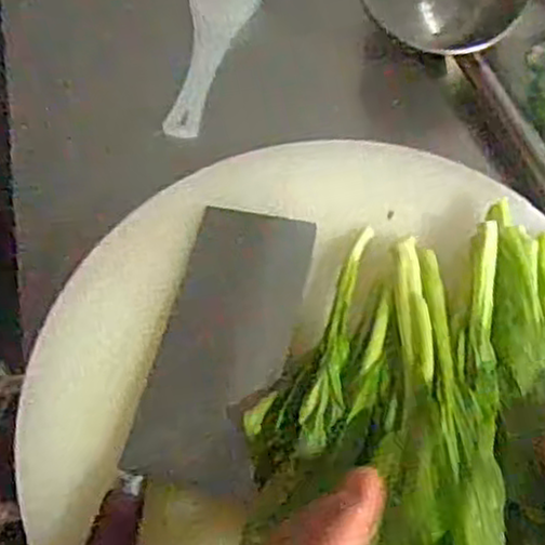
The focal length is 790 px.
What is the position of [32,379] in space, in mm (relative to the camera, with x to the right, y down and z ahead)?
(-164, 75, 557)

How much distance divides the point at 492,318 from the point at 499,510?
133 millimetres

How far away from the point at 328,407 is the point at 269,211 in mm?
171

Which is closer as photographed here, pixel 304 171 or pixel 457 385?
pixel 457 385

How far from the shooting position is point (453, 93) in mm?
697

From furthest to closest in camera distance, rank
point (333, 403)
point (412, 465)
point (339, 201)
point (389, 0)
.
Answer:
point (389, 0) > point (339, 201) > point (333, 403) > point (412, 465)

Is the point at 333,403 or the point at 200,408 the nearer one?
the point at 333,403

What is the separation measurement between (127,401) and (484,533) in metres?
0.253

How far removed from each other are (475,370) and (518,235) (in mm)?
112

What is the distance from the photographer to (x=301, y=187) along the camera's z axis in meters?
0.605

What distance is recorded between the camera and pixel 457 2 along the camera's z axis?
2.374 feet

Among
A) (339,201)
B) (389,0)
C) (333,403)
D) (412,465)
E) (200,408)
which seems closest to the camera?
(412,465)

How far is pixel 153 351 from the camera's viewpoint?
55.6 cm

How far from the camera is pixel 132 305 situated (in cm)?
56.8

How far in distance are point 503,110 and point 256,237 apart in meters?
0.240

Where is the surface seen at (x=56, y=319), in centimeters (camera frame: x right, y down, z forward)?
(-15.0, 3.4, 57.0)

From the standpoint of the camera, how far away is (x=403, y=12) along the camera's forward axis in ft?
2.455

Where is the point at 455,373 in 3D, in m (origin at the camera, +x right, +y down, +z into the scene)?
(0.113, 0.063, 0.475)

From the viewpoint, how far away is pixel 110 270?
1.906 feet

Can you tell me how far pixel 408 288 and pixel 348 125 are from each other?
315 mm

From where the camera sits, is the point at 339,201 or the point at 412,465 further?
the point at 339,201

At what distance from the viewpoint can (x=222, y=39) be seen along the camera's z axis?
74.7 centimetres

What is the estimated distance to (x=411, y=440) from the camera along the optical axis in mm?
446
